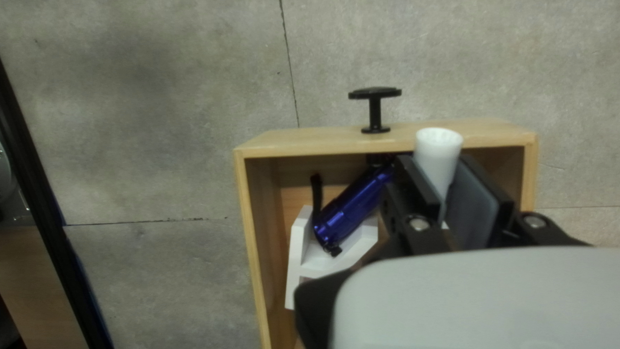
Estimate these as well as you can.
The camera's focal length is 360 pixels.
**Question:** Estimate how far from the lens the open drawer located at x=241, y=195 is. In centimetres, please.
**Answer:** 21.2 centimetres.

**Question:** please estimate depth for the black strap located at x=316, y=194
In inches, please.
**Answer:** 10.3 inches.

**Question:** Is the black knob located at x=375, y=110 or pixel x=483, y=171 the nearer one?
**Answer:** Pixel x=483, y=171.

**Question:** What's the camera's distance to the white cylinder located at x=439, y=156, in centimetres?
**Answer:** 14.6 centimetres.

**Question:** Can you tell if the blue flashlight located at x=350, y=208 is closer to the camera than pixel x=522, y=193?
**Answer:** No.

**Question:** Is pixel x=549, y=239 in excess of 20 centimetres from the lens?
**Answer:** No.

